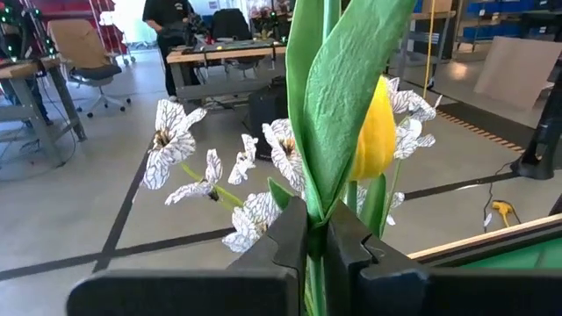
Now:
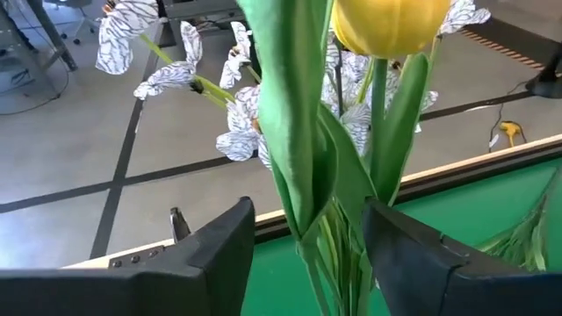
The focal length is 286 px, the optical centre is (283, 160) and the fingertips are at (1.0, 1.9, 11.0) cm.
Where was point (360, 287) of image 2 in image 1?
out of view
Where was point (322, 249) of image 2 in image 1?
out of view
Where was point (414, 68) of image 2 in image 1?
[376, 183]
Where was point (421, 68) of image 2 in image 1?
[381, 183]
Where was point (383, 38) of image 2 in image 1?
[355, 172]
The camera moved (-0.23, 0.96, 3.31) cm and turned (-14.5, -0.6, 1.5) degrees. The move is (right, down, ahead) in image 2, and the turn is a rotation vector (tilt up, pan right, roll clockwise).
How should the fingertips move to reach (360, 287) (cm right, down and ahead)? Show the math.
Match in image 1: out of view, so can't triangulate
Depth ~ 14.0 cm
Right of the camera = (x - centre x) * depth / focal length = (360 - 283) * 14.0 / 286 = 3.8 cm
Down from the camera = (y - centre y) * depth / focal length = (287 - 160) * 14.0 / 286 = 6.2 cm
Offset = (right, down, depth) - fingertips = (3.8, 6.2, 14.0) - (1.0, 1.9, 11.0) = (2.8, 4.3, 3.0) cm
Between the fingers? no
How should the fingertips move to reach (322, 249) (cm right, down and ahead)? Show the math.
Match in image 1: out of view, so can't triangulate
Depth ~ 13.6 cm
Right of the camera = (x - centre x) * depth / focal length = (322 - 283) * 13.6 / 286 = 1.9 cm
Down from the camera = (y - centre y) * depth / focal length = (249 - 160) * 13.6 / 286 = 4.2 cm
Offset = (right, down, depth) - fingertips = (1.9, 4.2, 13.6) - (1.0, 1.9, 11.0) = (0.9, 2.3, 2.6) cm
Between the fingers? no
